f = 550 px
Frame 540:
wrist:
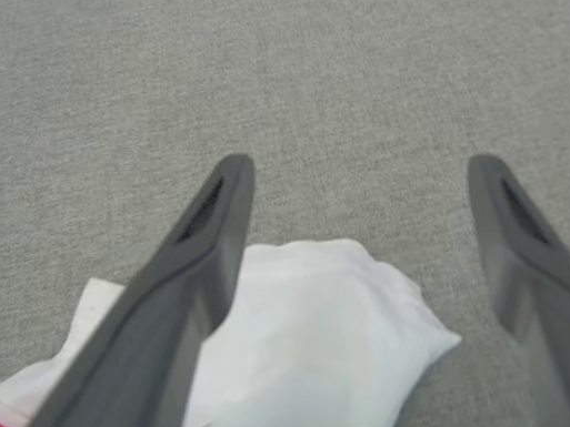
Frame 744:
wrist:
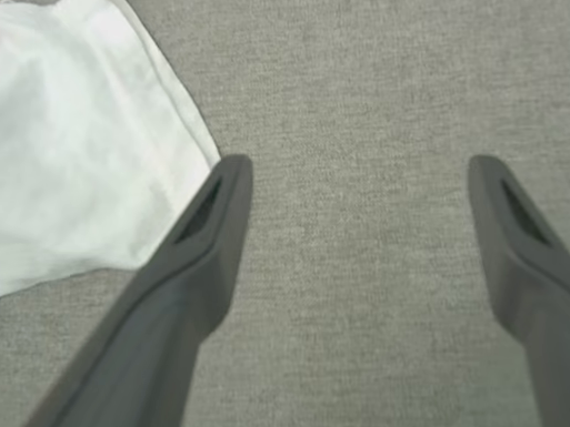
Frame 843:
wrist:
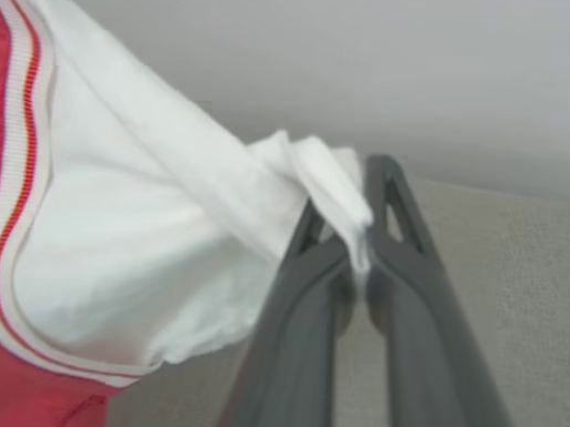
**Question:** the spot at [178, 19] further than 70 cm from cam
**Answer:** No.

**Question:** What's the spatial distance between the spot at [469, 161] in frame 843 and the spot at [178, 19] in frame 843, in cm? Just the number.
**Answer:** 37.2

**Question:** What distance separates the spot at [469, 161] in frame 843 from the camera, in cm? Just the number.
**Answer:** 64.1

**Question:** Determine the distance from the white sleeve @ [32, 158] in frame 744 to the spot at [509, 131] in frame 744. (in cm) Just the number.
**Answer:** 16.9

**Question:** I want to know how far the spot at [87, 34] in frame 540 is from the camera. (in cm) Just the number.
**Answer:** 27.4

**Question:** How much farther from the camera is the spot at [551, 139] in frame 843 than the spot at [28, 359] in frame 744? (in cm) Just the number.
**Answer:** 37.2

